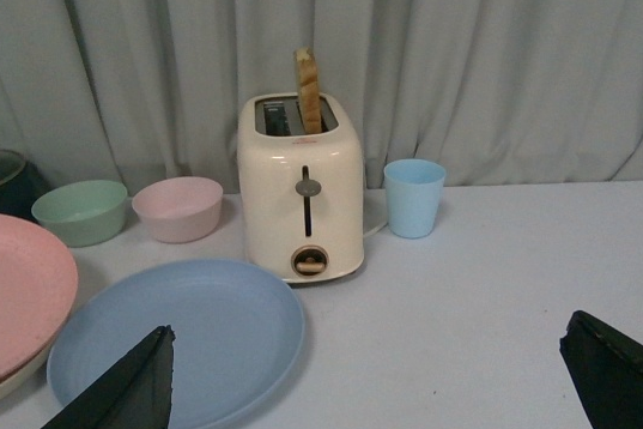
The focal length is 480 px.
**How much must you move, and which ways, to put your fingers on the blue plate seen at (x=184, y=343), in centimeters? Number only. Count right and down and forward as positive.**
-13.0, +26.3, +26.3

